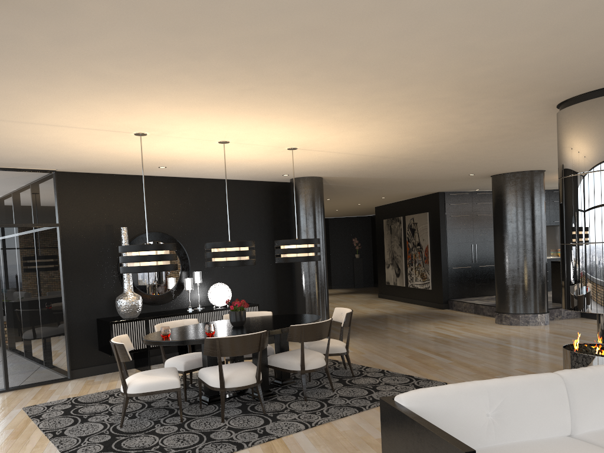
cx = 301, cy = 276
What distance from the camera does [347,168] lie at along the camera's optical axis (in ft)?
25.5

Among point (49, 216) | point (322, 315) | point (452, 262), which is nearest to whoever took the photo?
point (49, 216)

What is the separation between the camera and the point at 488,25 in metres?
2.88

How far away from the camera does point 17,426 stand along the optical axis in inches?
197

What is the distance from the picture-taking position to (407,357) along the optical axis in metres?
7.21

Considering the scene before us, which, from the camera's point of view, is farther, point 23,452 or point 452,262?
point 452,262

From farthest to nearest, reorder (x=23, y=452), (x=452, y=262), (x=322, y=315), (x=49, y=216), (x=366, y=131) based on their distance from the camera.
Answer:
(x=452, y=262)
(x=322, y=315)
(x=49, y=216)
(x=366, y=131)
(x=23, y=452)

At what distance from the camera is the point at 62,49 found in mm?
2905

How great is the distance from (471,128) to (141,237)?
4615 millimetres

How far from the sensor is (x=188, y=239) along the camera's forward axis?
7.87 m

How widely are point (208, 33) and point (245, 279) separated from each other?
5.86 m

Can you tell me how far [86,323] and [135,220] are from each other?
1569mm

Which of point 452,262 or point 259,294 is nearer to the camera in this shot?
point 259,294

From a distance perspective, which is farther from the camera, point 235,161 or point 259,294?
point 259,294

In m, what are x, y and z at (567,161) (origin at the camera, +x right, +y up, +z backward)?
(2.32, 1.00, -4.54)

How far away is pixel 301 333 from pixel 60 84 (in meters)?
3.02

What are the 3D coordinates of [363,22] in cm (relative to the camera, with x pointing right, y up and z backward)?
(32, 134, -275)

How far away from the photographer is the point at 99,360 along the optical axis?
7.10 metres

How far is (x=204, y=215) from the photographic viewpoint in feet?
26.4

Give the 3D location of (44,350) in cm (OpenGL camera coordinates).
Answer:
(-330, -94, -667)

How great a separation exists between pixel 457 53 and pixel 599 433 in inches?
93.7

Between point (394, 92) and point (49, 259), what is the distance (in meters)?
4.93

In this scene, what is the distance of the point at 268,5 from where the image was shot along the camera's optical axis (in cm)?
251
